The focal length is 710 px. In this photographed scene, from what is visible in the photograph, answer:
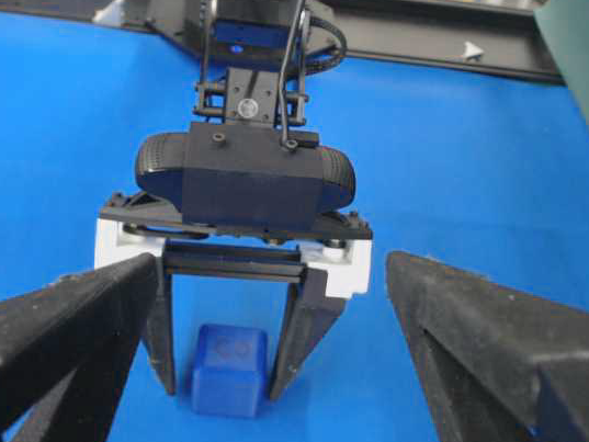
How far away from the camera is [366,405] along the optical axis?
443 millimetres

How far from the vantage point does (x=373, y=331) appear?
19.26 inches

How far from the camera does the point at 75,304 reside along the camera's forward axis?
0.372 ft

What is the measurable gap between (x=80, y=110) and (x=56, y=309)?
54.5 cm

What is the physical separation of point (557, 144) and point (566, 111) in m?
0.074

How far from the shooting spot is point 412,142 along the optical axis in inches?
26.56

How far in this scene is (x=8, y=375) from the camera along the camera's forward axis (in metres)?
0.090

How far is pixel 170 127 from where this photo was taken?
626 millimetres

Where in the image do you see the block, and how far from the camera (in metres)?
(229,370), 0.383 metres

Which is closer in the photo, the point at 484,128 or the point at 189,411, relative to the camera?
the point at 189,411

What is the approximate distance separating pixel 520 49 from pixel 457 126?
8.57 inches

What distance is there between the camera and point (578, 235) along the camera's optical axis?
0.611m

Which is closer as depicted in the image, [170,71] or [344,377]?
[344,377]

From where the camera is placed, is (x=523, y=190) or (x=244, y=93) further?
(x=523, y=190)

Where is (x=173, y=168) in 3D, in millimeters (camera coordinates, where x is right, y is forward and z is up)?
(-48, 282, 21)

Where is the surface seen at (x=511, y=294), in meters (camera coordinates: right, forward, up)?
(0.037, 0.121, -0.012)

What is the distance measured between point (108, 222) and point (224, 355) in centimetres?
10.8

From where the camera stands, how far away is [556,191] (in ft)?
2.149
